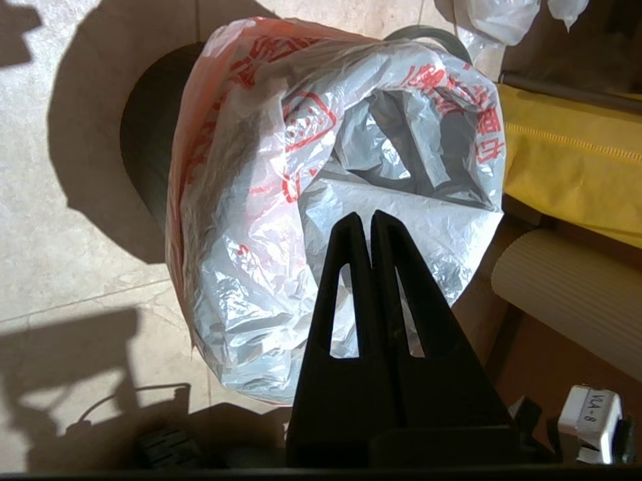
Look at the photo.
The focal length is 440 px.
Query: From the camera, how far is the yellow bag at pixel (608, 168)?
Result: Around 55.3 cm.
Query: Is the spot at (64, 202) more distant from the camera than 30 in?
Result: No.
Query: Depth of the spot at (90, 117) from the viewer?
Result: Close to 40.1 cm.
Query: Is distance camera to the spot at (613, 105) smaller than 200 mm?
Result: No.
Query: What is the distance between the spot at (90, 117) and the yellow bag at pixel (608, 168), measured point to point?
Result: Around 60.1 cm, point to point.
